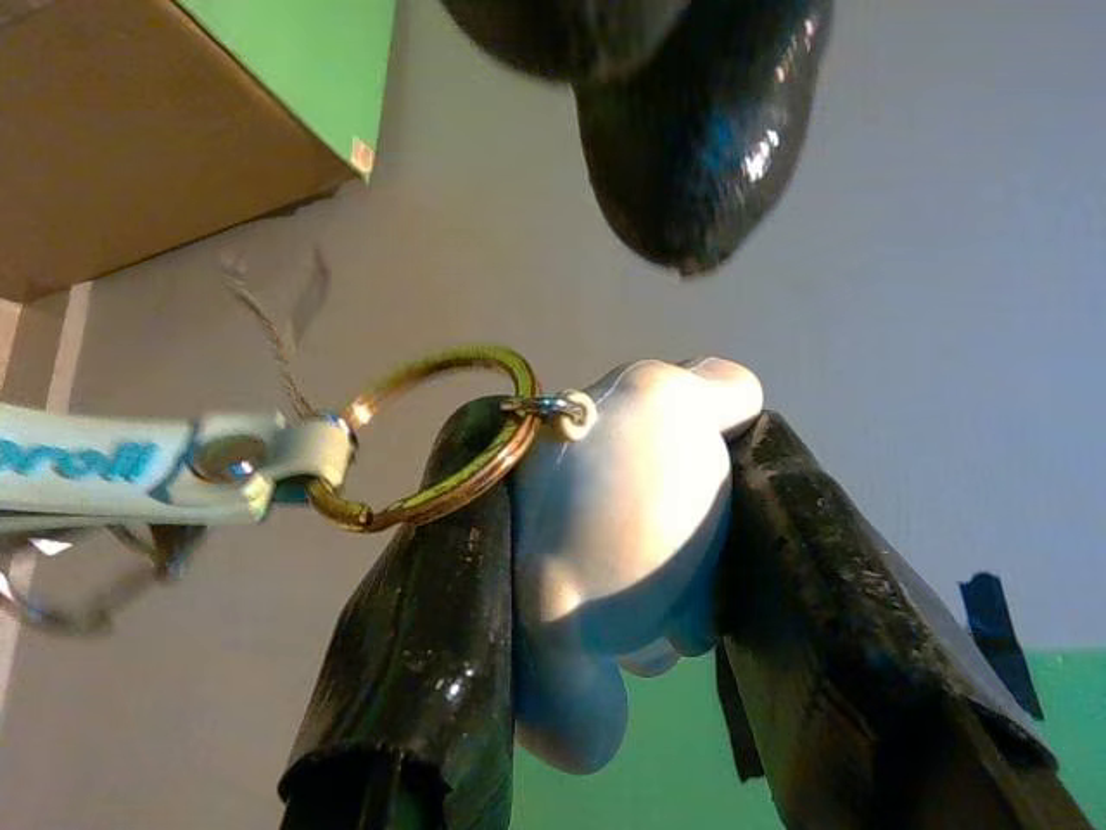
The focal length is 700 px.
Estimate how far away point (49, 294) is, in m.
0.838
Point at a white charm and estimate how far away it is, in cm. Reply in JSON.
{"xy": [624, 505], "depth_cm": 7.1}
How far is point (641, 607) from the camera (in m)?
0.072
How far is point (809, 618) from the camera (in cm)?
6.2
